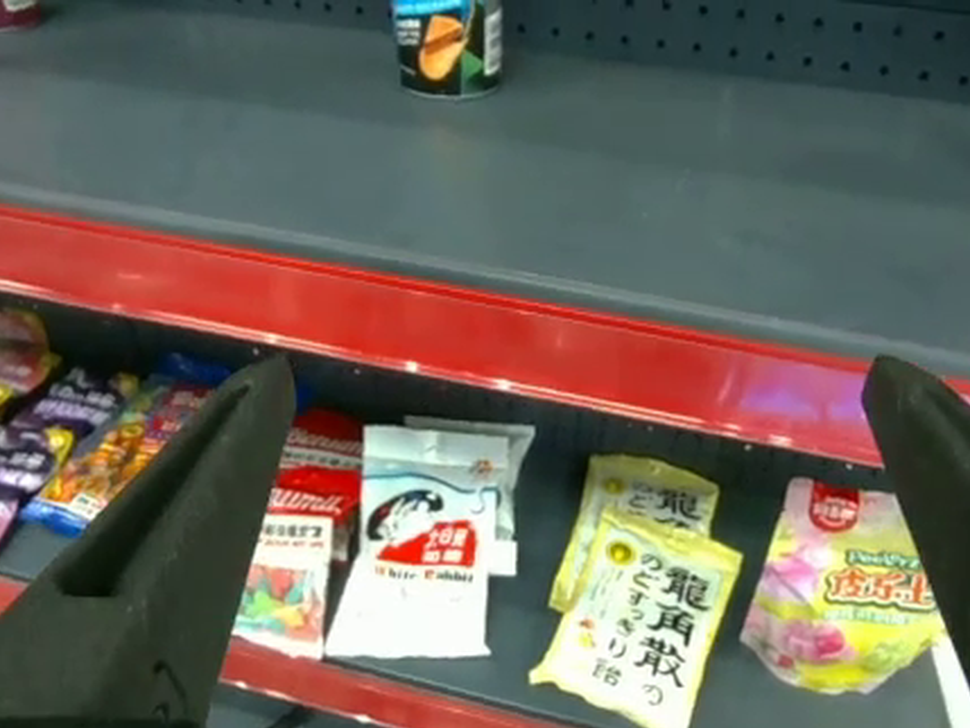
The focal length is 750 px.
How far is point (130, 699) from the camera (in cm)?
7.5
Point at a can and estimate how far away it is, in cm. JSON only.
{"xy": [442, 68], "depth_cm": 44.0}
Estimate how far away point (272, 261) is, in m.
0.320
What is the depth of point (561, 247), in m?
0.331
